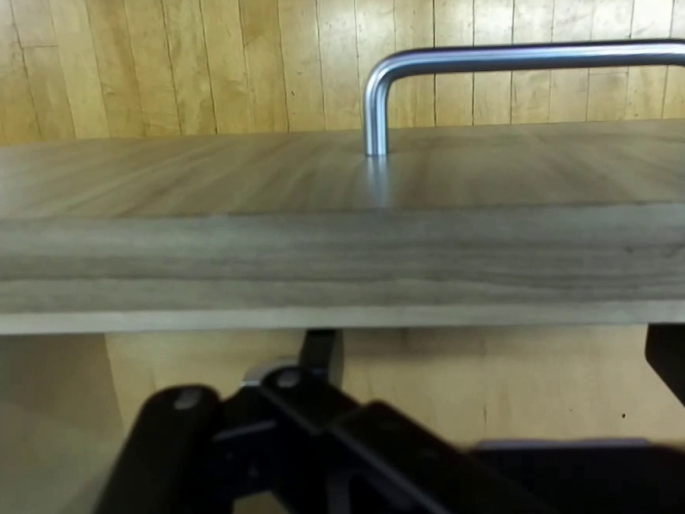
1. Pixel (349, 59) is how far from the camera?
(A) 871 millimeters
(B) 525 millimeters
(A) 871 millimeters
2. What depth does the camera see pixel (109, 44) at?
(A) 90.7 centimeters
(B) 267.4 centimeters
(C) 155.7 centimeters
(A) 90.7 centimeters
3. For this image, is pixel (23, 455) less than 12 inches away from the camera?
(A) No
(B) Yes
(B) Yes
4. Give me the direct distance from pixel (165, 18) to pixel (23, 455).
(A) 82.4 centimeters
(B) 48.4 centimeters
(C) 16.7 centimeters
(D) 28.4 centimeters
(A) 82.4 centimeters
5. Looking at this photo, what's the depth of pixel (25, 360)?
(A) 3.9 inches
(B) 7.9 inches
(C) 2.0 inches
(B) 7.9 inches
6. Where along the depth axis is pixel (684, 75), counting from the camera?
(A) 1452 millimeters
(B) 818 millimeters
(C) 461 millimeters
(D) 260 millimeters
(B) 818 millimeters
